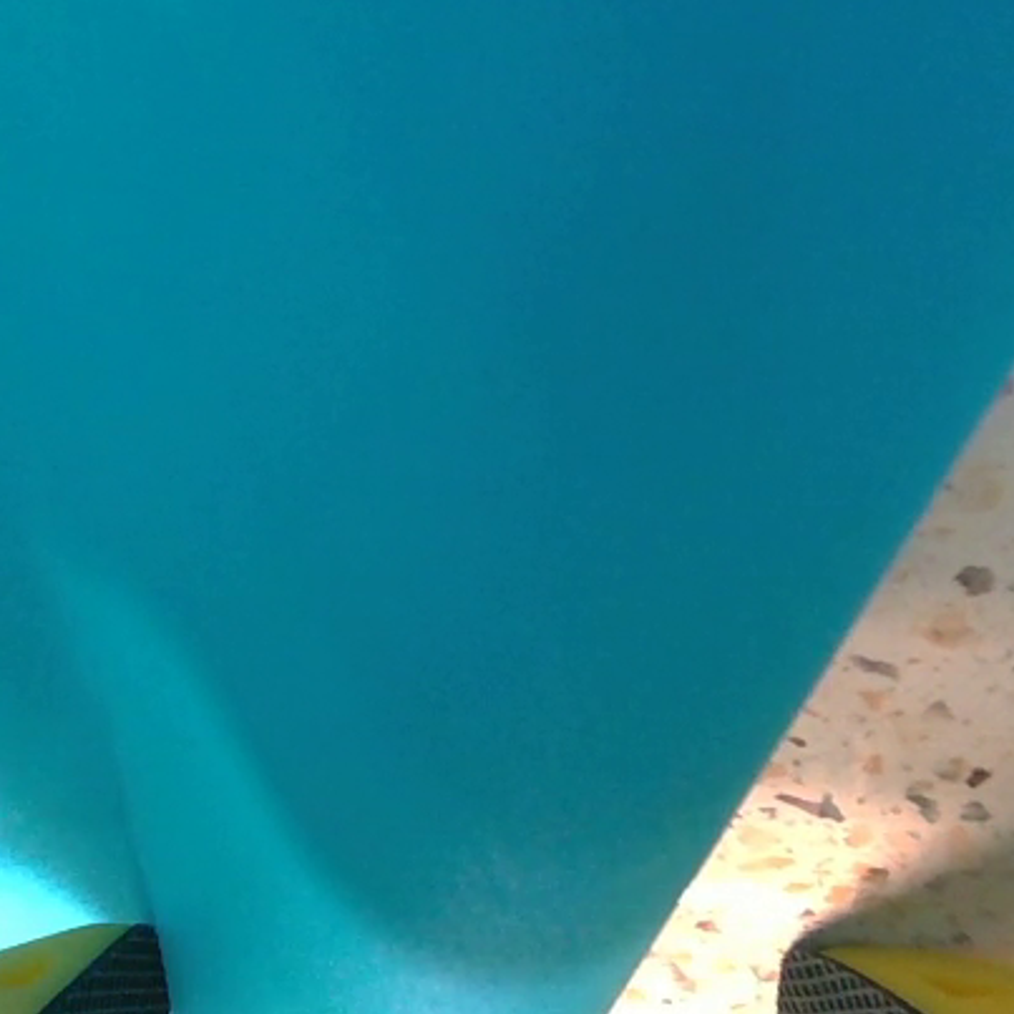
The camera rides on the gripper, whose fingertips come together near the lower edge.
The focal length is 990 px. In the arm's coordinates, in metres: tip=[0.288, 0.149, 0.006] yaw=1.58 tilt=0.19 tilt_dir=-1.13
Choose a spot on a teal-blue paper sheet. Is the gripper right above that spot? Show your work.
Teal-blue paper sheet: pixel (305, 459)
Spot straight below the gripper: (488, 972)
Offset right in the image ≈ -0.012 m
Offset up in the image ≈ 0.051 m
Image right, in the arm's axes = (cos(yaw), sin(yaw)) = (cos(1.58), sin(1.58)) = (-0.009, 1.000)
Image up, in the arm's axes = (-sin(yaw), cos(yaw)) = (-1.000, -0.009)
Move = offset right * image right + offset up * image up = -0.012 * (-0.009, 1.000) + 0.051 * (-1.000, -0.009) = (-0.051, -0.012) m
Goal = tip + move = (0.288, 0.149) + (-0.051, -0.012) = (0.237, 0.137) m
Distance to move = sqrt((-0.051)^2 + (-0.012)^2) = 0.052 m
Lined up (within 0.02 m)? 0.052 >= 0.02, so no
